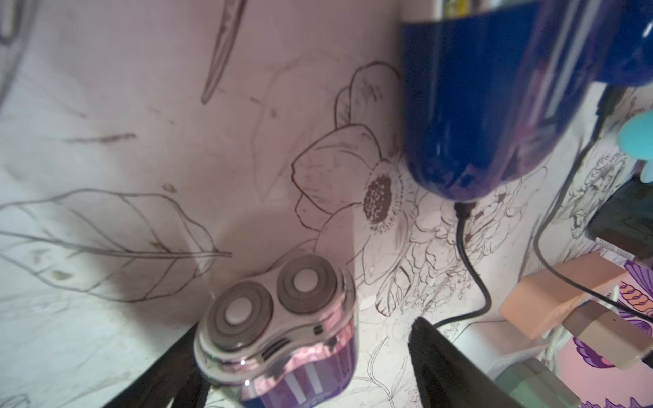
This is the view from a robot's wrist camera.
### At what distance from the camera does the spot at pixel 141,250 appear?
72 millimetres

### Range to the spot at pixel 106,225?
65 millimetres

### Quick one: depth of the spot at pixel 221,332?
71 millimetres

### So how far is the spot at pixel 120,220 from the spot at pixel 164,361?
42 millimetres

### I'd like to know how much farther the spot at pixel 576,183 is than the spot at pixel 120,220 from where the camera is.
106 millimetres

